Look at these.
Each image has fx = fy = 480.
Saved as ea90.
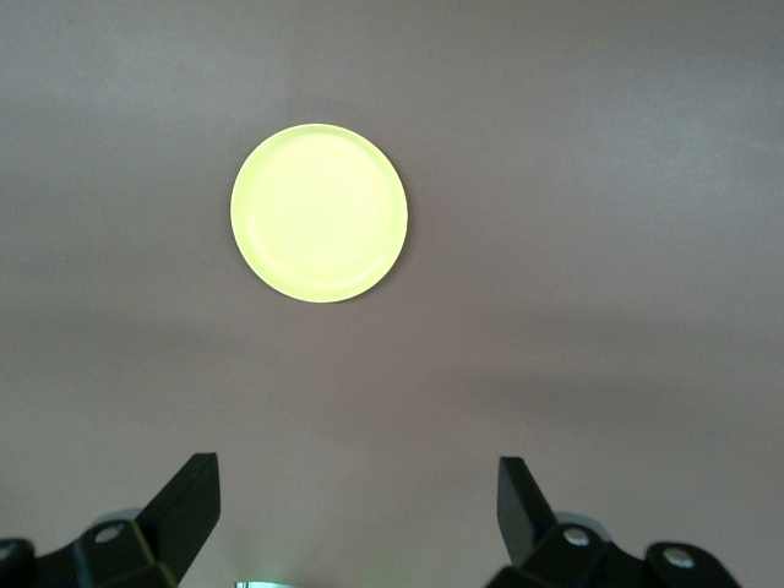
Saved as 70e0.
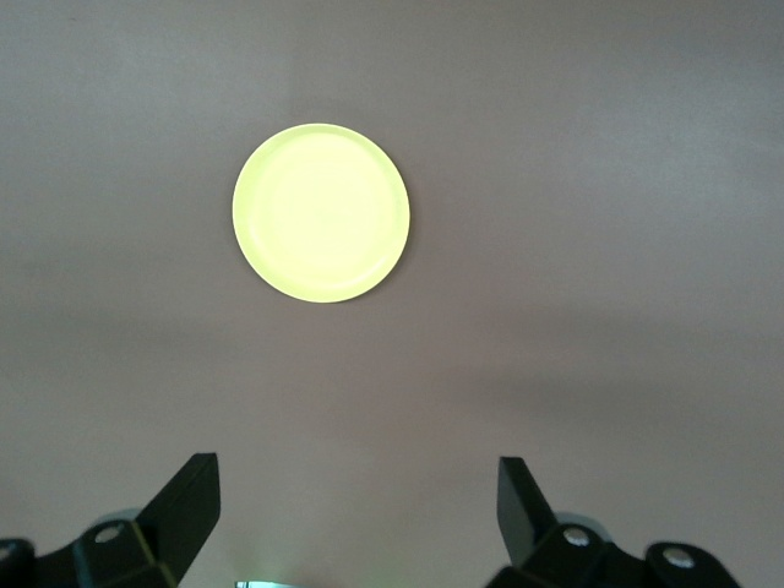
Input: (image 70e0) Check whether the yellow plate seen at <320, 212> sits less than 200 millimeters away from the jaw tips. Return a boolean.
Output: false
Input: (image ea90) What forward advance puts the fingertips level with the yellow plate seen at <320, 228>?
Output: 364 millimeters
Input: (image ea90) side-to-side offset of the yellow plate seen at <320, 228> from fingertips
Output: 67 millimeters to the left
